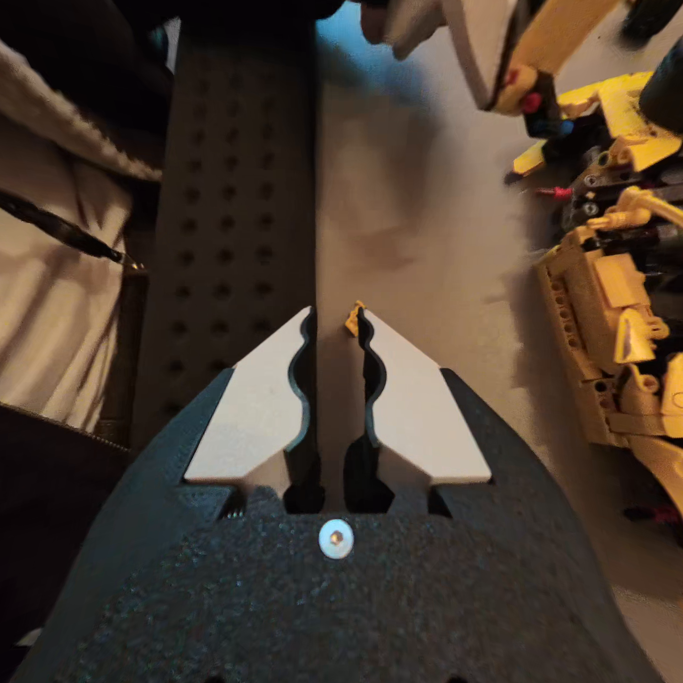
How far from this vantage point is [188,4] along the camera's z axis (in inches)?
7.78

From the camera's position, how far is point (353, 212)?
18.9 centimetres

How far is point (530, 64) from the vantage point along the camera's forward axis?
99 mm

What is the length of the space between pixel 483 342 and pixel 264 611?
0.159m

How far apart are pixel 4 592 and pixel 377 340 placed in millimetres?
194

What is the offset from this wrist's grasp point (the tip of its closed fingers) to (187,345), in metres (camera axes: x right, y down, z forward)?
(-0.083, 0.017, 0.004)

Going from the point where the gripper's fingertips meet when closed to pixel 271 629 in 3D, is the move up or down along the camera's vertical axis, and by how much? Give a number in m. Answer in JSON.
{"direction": "down", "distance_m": 0.055}

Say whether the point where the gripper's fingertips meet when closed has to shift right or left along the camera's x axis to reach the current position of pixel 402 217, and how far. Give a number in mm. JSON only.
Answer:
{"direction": "right", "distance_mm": 40}

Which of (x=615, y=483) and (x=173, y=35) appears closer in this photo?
(x=615, y=483)

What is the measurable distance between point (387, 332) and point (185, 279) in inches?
4.85

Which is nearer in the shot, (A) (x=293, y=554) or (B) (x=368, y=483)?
(A) (x=293, y=554)

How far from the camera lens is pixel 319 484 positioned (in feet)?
0.504

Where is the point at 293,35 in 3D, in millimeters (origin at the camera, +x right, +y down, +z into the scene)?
(-33, -213, 199)

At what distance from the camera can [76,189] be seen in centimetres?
21.3

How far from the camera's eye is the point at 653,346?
12.3cm

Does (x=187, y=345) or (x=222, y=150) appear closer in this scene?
(x=187, y=345)

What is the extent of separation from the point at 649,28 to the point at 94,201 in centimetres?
40.1

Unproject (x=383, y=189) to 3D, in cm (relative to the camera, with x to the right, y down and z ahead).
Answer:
(2.8, -10.1, 19.0)

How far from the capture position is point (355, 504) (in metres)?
0.152

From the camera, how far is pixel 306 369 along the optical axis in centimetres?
10.5

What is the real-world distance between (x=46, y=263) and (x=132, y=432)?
130mm

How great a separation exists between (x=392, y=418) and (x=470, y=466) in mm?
21

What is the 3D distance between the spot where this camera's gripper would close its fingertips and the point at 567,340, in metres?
0.122

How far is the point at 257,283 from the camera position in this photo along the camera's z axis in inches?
6.36

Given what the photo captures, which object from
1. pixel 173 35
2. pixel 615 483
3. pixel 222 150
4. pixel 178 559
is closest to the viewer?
pixel 178 559

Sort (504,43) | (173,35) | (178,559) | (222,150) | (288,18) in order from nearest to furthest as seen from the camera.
(178,559), (504,43), (222,150), (288,18), (173,35)

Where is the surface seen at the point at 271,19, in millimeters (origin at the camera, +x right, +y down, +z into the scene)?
(-49, -227, 201)
